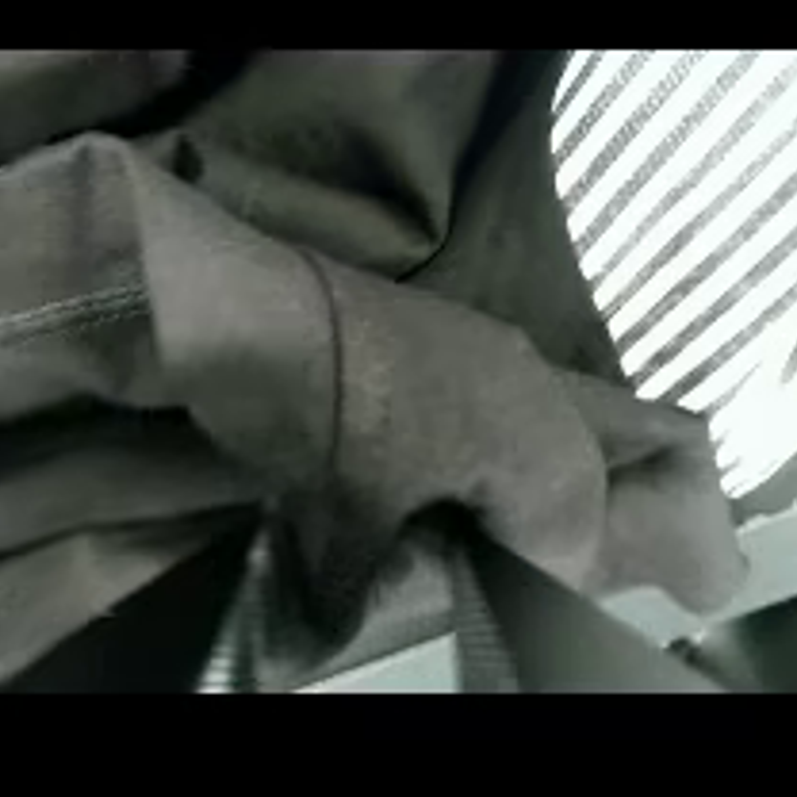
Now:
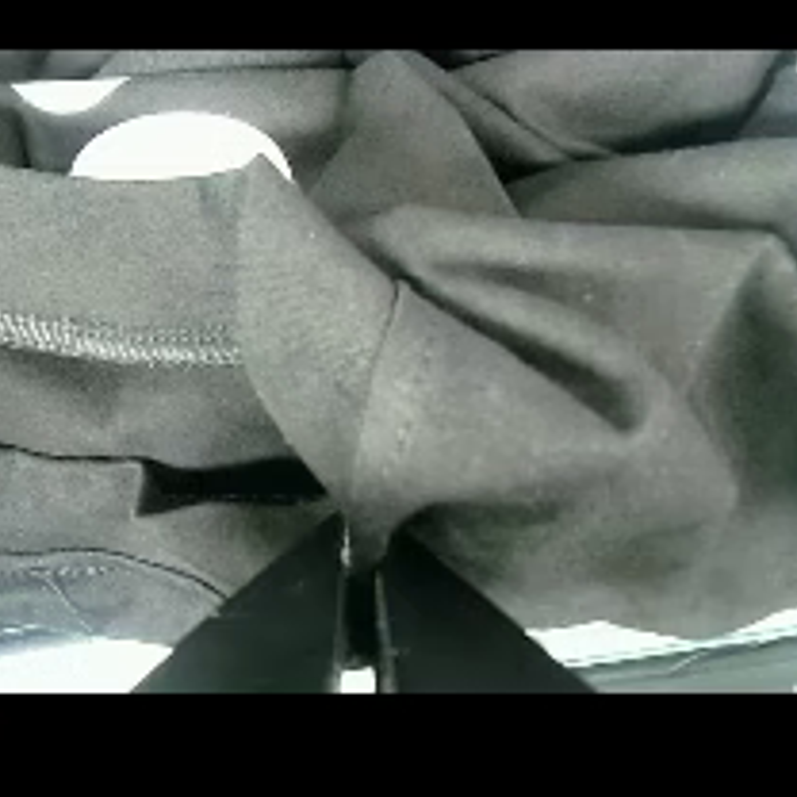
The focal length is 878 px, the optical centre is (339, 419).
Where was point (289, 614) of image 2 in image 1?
on the gripper
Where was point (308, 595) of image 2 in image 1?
on the gripper
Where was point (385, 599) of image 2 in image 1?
on the gripper
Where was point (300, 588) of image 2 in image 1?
on the gripper
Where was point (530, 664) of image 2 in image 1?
on the gripper
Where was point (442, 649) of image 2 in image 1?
on the gripper
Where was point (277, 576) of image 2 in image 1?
on the gripper
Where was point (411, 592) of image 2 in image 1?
on the gripper
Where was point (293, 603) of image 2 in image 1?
on the gripper
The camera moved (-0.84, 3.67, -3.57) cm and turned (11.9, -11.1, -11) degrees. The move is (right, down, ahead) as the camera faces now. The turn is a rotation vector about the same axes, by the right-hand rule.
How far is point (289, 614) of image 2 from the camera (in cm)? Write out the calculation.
Same point in image 1: it moves with the camera, so can't triangulate
Depth by eye ≈ 12.3 cm
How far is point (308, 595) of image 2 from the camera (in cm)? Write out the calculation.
Same point in image 1: it moves with the camera, so can't triangulate
Depth by eye ≈ 13.0 cm
